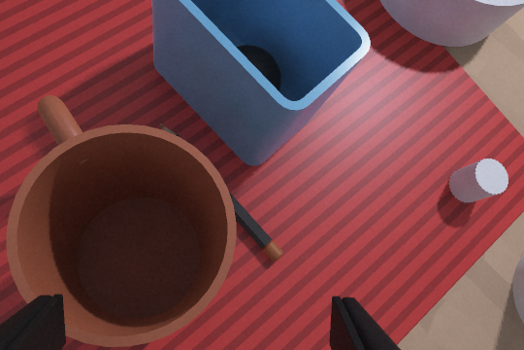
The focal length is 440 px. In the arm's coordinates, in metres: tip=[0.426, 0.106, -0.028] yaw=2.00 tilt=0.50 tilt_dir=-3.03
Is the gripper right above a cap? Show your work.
Cap: at (478, 181)
Going straight down, the gripper lands at: (193, 315)
Error right in the picture ≈ 0.176 m
Error up in the picture ≈ 0.074 m
Picture right, in the arm's axes = (cos(yaw), sin(yaw)) = (cos(2.00), sin(2.00)) = (-0.416, 0.909)
Picture up, in the arm's axes = (-sin(yaw), cos(yaw)) = (-0.909, -0.416)
Move = error right × picture right + error up × picture up = 0.176 × (-0.416, 0.909) + 0.074 × (-0.909, -0.416) = (-0.140, 0.129) m
Target = tip + move = (0.426, 0.106) + (-0.140, 0.129) = (0.286, 0.235) m
Length of the move = √((-0.140)² + 0.129²) = 0.190 m
Lined up (within 0.02 m)? 0.190 ≥ 0.02, so no
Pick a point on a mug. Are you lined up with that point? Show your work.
Mug: at (120, 229)
Going straight down, the gripper lands at: (193, 315)
Error right in the picture ≈ -0.034 m
Error up in the picture ≈ 0.041 m
Picture right, in the arm's axes = (cos(yaw), sin(yaw)) = (cos(2.00), sin(2.00)) = (-0.416, 0.909)
Picture up, in the arm's axes = (-sin(yaw), cos(yaw)) = (-0.909, -0.416)
Move = error right × picture right + error up × picture up = -0.034 × (-0.416, 0.909) + 0.041 × (-0.909, -0.416) = (-0.023, -0.048) m
Target = tip + move = (0.426, 0.106) + (-0.023, -0.048) = (0.403, 0.058) m
Length of the move = √((-0.023)² + (-0.048)²) = 0.053 m
Lined up (within 0.02 m)? 0.053 ≥ 0.02, so no
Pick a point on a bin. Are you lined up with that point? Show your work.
Bin: at (236, 83)
Going straight down, the gripper lands at: (193, 315)
Error right in the picture ≈ 0.019 m
Error up in the picture ≈ 0.101 m
Picture right, in the arm's axes = (cos(yaw), sin(yaw)) = (cos(2.00), sin(2.00)) = (-0.416, 0.909)
Picture up, in the arm's axes = (-sin(yaw), cos(yaw)) = (-0.909, -0.416)
Move = error right × picture right + error up × picture up = 0.019 × (-0.416, 0.909) + 0.101 × (-0.909, -0.416) = (-0.100, -0.025) m
Target = tip + move = (0.426, 0.106) + (-0.100, -0.025) = (0.326, 0.081) m
Length of the move = √((-0.100)² + (-0.025)²) = 0.103 m
Lined up (within 0.02 m)? 0.103 ≥ 0.02, so no
